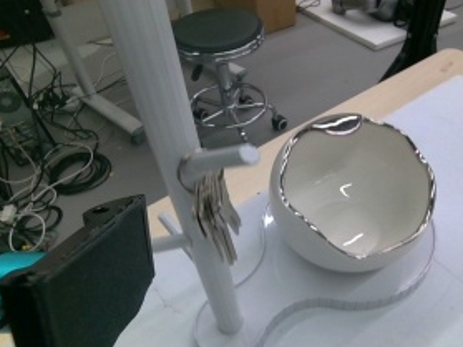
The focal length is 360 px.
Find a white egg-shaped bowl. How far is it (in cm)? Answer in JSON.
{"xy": [352, 176], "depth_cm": 34.6}
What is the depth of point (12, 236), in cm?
114.7
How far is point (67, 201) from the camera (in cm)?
128.3
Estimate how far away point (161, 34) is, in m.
0.118
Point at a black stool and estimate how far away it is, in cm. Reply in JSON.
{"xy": [219, 34], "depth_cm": 113.5}
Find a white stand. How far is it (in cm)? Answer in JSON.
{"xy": [110, 112], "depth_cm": 152.5}
